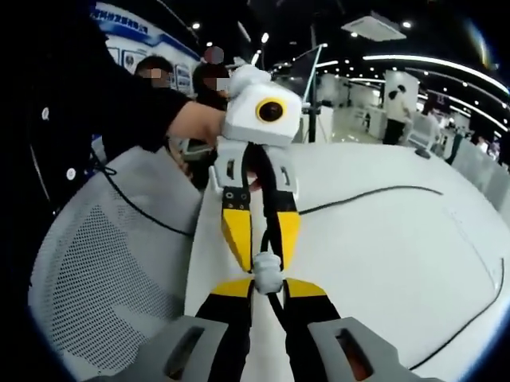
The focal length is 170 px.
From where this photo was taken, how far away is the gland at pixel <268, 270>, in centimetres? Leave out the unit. 11
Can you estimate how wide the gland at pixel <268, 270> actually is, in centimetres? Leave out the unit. 2
